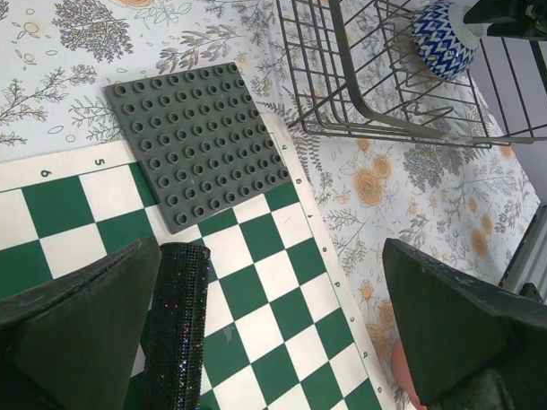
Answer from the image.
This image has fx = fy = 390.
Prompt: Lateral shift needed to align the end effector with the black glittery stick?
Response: Left by 62 millimetres.

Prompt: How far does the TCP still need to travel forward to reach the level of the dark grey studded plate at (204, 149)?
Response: 161 millimetres.

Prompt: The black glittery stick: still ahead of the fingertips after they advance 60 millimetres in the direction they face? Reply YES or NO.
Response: NO.

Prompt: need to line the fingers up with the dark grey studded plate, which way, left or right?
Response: Left.

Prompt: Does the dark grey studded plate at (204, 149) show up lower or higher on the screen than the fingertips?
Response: Higher.

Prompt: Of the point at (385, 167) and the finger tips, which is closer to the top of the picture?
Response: The point at (385, 167).

